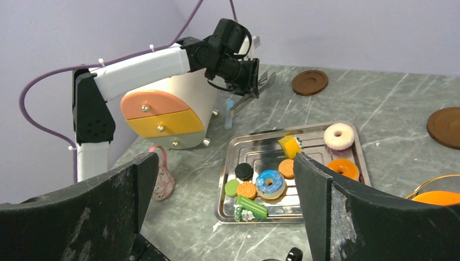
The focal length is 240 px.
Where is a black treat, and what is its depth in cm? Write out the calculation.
Location: (243, 169)
Edges: (235, 171), (253, 171)
Size in the image = 253 - 235 = 18 px
Physical size ≈ 4.8 cm
Distance from the camera = focal length × physical size / size in the image = 240 × 4.8 / 18 = 64.0 cm
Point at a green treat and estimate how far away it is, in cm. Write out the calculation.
Location: (259, 209)
Edges: (236, 201), (267, 215)
Size in the image = √((267 - 236)² + (215 - 201)²) = 34 px
Physical size ≈ 7.4 cm
Distance from the camera = focal length × physical size / size in the image = 240 × 7.4 / 34 = 52.2 cm
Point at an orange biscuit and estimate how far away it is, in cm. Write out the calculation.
Location: (246, 190)
Edges: (238, 186), (256, 193)
Size in the image = √((256 - 238)² + (193 - 186)²) = 19 px
Physical size ≈ 4.8 cm
Distance from the camera = focal length × physical size / size in the image = 240 × 4.8 / 19 = 60.6 cm
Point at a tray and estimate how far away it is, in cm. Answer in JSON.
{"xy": [254, 149], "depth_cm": 66.0}
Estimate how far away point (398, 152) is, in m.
0.510
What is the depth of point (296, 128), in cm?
64.3
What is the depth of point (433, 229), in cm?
4.8
